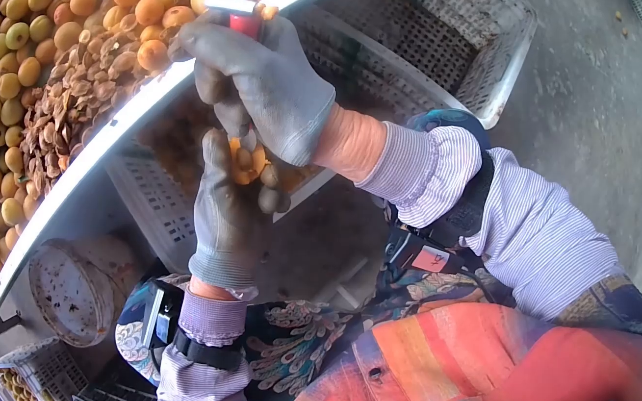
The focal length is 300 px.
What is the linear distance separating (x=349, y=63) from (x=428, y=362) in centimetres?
54.7

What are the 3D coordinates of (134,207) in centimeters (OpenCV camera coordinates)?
(-31.0, 1.5, 43.4)

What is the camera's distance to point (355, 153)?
7.54 inches

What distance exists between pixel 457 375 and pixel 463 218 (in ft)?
0.42

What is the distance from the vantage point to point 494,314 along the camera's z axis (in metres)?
0.19

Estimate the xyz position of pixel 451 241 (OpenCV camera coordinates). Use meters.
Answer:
(0.107, 0.034, 0.231)

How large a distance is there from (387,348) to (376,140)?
0.18 meters

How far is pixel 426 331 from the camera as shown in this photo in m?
0.24

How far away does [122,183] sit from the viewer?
434 millimetres

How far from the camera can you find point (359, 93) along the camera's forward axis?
2.270 ft

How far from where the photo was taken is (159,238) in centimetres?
45.0

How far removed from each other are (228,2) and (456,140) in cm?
17.6

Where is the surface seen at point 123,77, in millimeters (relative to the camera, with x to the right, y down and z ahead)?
(-214, -131, 255)

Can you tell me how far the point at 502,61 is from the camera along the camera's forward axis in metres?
0.51

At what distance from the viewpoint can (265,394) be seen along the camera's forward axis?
12.47 inches

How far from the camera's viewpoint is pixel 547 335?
5.30 inches
